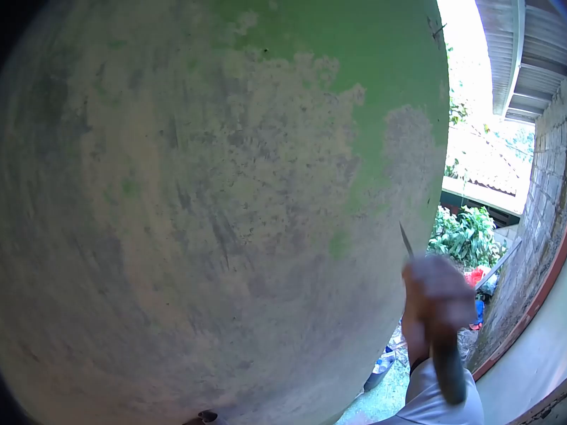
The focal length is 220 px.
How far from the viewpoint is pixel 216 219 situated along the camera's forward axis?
164 mm

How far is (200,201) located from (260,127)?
0.071 meters

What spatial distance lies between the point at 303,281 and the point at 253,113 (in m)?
0.181

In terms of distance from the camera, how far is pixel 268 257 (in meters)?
0.201

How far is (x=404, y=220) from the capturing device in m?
0.306

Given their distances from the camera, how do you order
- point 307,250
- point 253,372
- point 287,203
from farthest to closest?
point 253,372 → point 307,250 → point 287,203

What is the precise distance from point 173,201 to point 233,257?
2.85 inches

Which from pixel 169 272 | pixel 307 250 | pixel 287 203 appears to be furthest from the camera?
pixel 307 250

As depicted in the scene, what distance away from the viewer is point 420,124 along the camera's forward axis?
0.827 ft

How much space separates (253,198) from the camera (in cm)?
17.4

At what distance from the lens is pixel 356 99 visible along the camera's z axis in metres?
0.190

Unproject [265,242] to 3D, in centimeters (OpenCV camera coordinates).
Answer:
(-1.6, 2.7, 19.4)

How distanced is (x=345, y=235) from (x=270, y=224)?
0.333 ft

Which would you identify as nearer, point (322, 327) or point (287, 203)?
point (287, 203)

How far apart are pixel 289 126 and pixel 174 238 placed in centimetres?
12.6

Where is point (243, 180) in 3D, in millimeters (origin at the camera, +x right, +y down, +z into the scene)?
(-31, -25, 165)

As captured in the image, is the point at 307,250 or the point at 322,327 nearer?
the point at 307,250

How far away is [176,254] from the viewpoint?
0.506 feet

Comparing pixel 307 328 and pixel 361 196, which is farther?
pixel 307 328

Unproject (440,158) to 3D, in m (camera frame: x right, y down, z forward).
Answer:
(0.285, -0.105, 0.314)

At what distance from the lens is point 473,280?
189.4 centimetres

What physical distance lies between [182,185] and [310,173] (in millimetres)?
111

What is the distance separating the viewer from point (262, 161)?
0.168m
